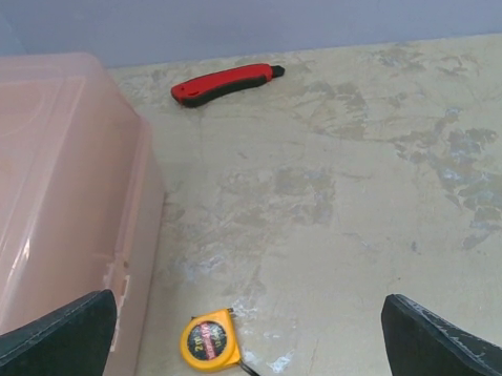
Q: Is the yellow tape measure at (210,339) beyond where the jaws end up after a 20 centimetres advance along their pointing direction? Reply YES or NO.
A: NO.
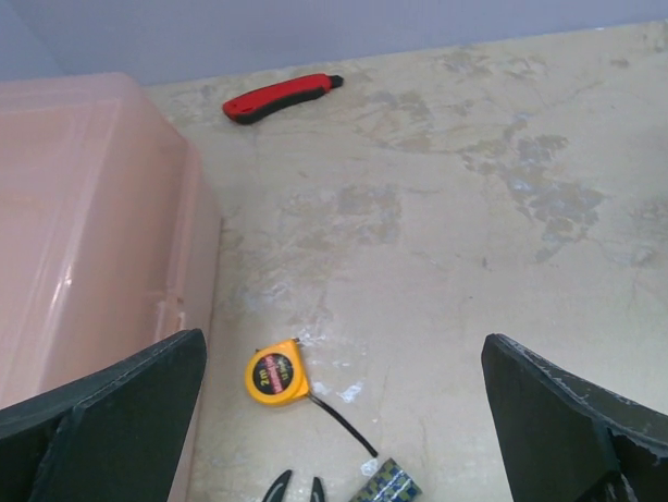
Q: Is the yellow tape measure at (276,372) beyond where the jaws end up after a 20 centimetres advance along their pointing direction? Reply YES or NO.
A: NO.
